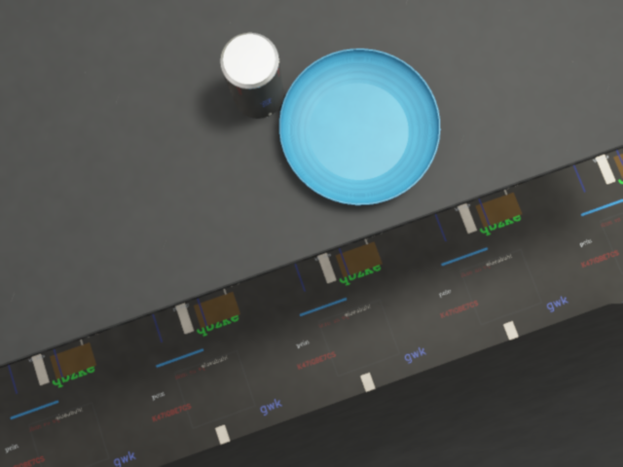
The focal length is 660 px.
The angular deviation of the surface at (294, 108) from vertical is 59°.
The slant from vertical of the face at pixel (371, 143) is 90°.
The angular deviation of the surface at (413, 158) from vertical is 67°.
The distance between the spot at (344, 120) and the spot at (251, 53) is 167 mm.
